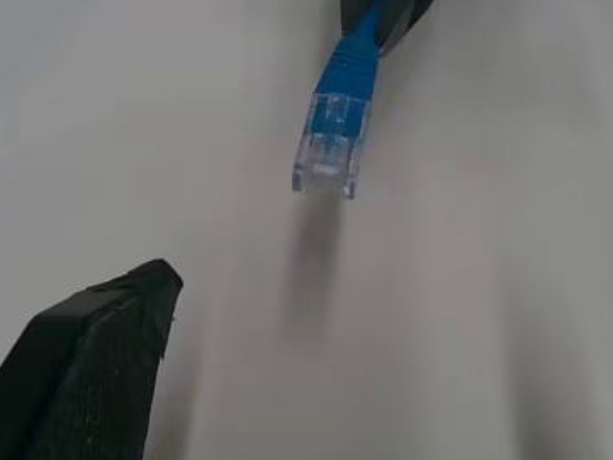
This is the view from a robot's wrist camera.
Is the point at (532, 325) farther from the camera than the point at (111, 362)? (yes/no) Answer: yes
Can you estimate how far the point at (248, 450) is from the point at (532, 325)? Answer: 71mm
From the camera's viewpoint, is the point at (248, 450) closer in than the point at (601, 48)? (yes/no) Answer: yes
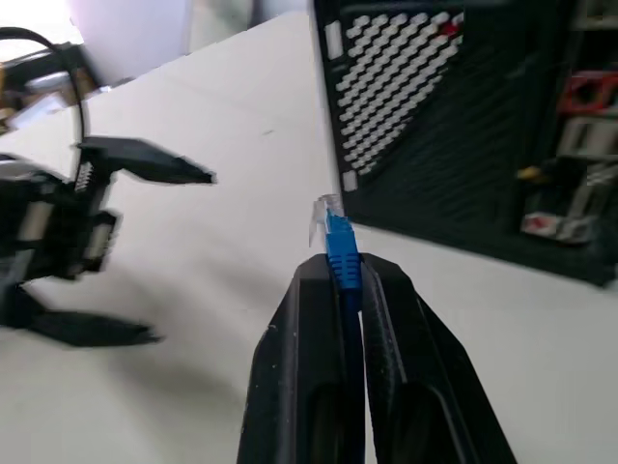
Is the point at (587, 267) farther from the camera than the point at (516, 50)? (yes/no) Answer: yes
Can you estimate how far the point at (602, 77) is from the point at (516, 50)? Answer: 40mm
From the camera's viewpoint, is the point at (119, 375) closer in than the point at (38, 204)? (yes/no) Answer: no
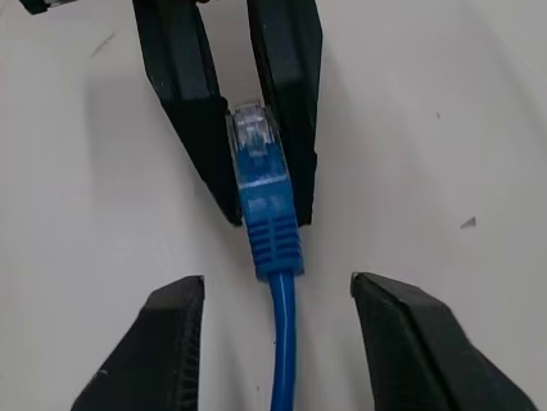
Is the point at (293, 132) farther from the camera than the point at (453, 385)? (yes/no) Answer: yes
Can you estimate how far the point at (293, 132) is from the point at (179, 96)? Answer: 30mm
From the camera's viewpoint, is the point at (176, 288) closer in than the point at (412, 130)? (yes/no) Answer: yes
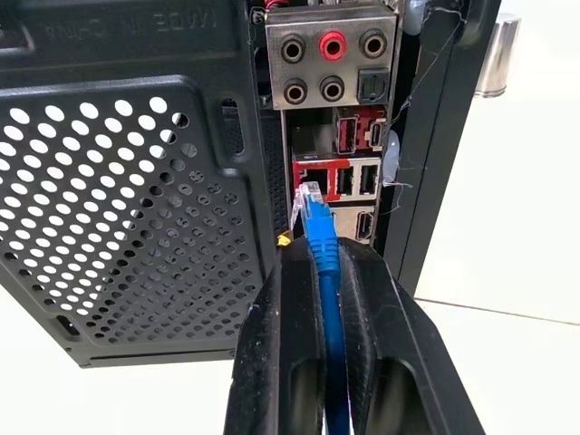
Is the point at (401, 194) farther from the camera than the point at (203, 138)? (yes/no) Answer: yes
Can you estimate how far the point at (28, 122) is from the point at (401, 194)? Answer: 132mm
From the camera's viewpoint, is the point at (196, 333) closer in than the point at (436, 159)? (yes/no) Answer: no
